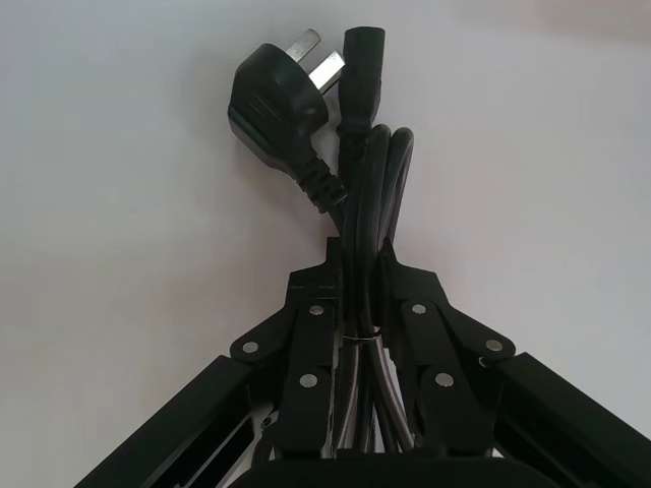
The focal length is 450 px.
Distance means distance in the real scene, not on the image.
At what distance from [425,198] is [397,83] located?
0.049 m

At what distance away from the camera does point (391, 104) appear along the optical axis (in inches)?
7.20

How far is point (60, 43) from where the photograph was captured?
17.7 centimetres

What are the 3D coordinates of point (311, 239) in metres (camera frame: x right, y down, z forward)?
(-0.006, -0.002, 0.185)

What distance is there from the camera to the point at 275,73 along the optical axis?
154mm

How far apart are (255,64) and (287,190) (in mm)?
51

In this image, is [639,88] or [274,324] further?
[639,88]

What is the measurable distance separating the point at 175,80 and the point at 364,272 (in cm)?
11.4

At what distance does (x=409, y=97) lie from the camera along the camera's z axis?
0.601 feet

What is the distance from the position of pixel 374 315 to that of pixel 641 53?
0.559 feet

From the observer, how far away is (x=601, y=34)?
0.618ft

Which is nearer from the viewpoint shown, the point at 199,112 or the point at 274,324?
the point at 274,324

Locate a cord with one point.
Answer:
(370,173)

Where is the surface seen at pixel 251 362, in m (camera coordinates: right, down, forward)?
(-0.016, 0.025, 0.094)

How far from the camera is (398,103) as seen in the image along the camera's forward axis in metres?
0.183

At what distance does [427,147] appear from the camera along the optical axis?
0.185m

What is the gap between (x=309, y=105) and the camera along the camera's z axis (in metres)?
0.156
